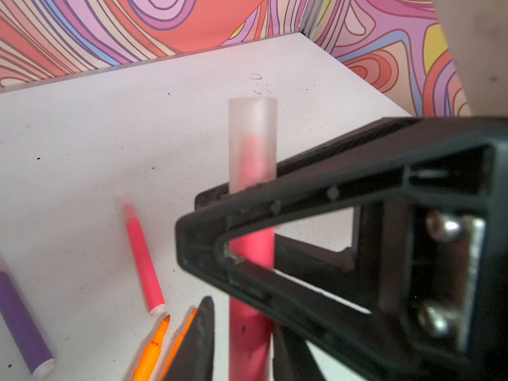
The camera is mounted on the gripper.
Question: Which half, top or bottom, does the orange pen @ <149, 357> occupy after the frame is given a three-quarter turn anticlockwise?
Answer: top

Question: Sweeping the orange pen @ <149, 357> farther from the purple pen @ <33, 349>: fingers go on which side of the orange pen @ <149, 357>, right or left, in the camera view?
Answer: left

Question: Hooking the purple pen @ <33, 349> and towing it leftward across the picture would take it which way, away from the centre or toward the centre?
Answer: away from the centre

Question: Trimming the image from the bottom edge upward, which of the orange pen @ <149, 357> or the pink pen @ <149, 281> stays visible longer?
Answer: the pink pen

